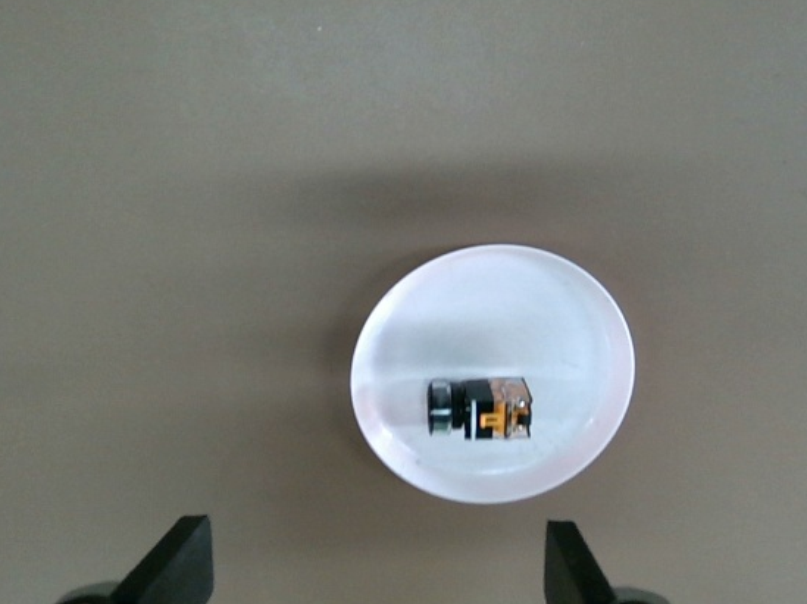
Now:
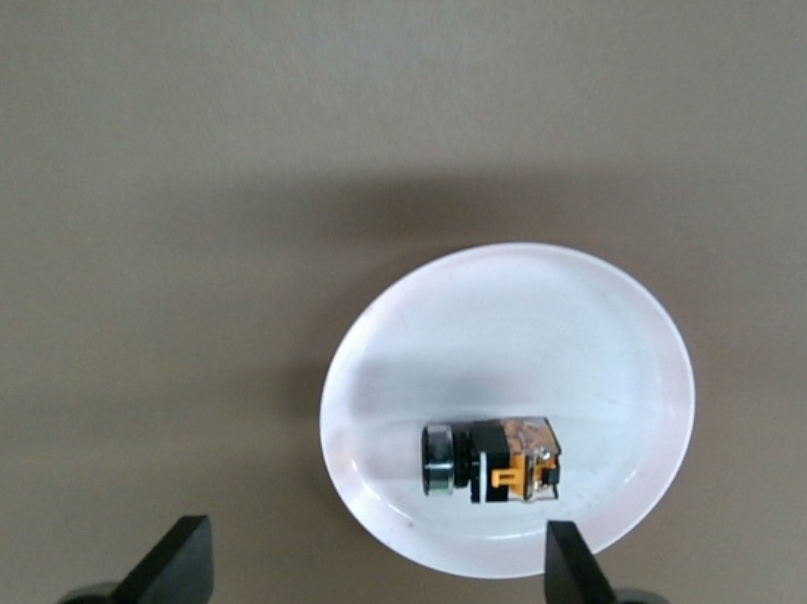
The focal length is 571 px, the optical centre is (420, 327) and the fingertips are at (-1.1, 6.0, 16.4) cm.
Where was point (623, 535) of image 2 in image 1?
[581, 470]
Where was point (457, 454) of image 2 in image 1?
[454, 403]
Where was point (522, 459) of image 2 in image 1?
[503, 406]
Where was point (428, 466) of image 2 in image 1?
[432, 412]
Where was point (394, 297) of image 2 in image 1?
[406, 285]
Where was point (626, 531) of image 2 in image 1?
[583, 467]
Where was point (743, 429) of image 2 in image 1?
[676, 389]
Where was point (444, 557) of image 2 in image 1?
[445, 486]
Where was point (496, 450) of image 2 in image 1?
[483, 399]
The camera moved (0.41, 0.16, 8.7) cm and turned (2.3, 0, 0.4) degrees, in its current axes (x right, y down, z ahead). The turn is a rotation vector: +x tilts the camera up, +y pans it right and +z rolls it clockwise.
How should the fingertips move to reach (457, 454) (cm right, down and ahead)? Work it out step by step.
In image 1: (454, 403)
Lens distortion: small
With the camera's turn undone = (454, 403) rotated by (-2.3, 0, -0.4) degrees = (455, 426)
Shift in y = 426 − 454 = -28 px
Pixels from centre = 426 − 327 = 99 px
Depth = (focal length × move down − pixels from centre × move ahead) ÷ shift = (571 × 0.16 − 99 × 8.7) ÷ (-28) = (91.36 − 861.3) ÷ (-28) = -769.94 ÷ (-28) = 27.5 cm
Right of the camera = (x − centre x) × depth ÷ focal length = (457 − 420) × 27.5 ÷ 571 = 1.8 cm
Down from the camera = (y − centre y) × depth ÷ focal length = (454 − 327) × 27.5 ÷ 571 = 6.1 cm
From the fingertips = (right, down, depth) − fingertips = (1.8, 6.1, 27.5) − (-1.1, 6.0, 16.4) = (2.9, 0.1, 11.1) cm
Between the fingers? no
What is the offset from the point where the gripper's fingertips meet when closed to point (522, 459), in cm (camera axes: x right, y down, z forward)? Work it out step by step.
In image 1: (503, 406)
Lens distortion: small
With the camera's turn undone = (503, 406) rotated by (-2.3, 0, -0.4) degrees = (504, 429)
Shift in y = 429 − 459 = -30 px
Pixels from centre = 429 − 327 = 102 px
Depth = (focal length × move down − pixels from centre × move ahead) ÷ shift = (571 × 0.16 − 102 × 8.7) ÷ (-30) = (91.36 − 887.4) ÷ (-30) = -796.04 ÷ (-30) = 26.5 cm
Right of the camera = (x − centre x) × depth ÷ focal length = (522 − 420) × 26.5 ÷ 571 = 4.7 cm
Down from the camera = (y − centre y) × depth ÷ focal length = (459 − 327) × 26.5 ÷ 571 = 6.1 cm
From the fingertips = (right, down, depth) − fingertips = (4.7, 6.1, 26.5) − (-1.1, 6.0, 16.4) = (5.8, 0.1, 10.1) cm
Between the fingers? no
